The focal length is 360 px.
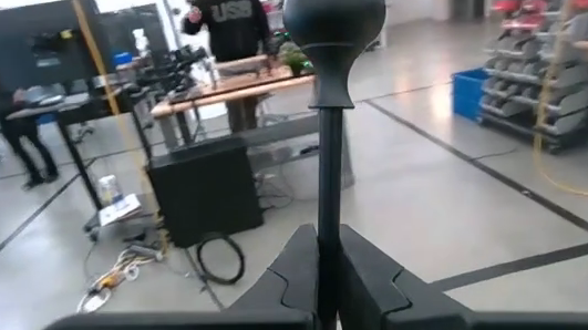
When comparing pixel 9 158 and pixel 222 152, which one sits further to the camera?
pixel 9 158

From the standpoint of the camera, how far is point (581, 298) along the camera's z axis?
1.413 meters

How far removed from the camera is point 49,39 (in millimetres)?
2091

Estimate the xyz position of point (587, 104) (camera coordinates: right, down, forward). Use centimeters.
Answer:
(208.9, -42.8, 254.7)

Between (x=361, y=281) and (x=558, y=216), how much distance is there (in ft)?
7.698

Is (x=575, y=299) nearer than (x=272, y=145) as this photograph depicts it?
Yes

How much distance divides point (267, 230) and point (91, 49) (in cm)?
147.7

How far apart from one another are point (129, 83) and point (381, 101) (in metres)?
3.049

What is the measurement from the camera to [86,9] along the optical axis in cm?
202.2

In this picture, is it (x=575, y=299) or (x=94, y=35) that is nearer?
(x=575, y=299)

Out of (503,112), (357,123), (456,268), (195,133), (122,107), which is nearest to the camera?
(456,268)

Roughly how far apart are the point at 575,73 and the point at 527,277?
1710 mm

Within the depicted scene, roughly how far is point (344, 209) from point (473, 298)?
100.3 centimetres

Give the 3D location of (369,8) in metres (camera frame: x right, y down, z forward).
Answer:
(0.017, -0.035, 0.082)

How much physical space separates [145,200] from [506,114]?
3.038 meters

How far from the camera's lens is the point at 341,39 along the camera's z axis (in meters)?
0.083

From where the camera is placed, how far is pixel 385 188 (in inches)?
99.45

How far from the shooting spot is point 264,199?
8.679 feet

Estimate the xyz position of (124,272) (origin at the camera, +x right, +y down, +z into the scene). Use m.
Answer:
(-1.014, 0.646, 2.105)

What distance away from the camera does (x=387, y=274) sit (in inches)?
2.83

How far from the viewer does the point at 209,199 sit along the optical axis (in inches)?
84.97

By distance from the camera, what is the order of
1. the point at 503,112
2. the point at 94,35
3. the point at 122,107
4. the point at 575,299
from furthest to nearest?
the point at 503,112 → the point at 122,107 → the point at 94,35 → the point at 575,299

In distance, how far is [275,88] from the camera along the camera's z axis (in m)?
2.243
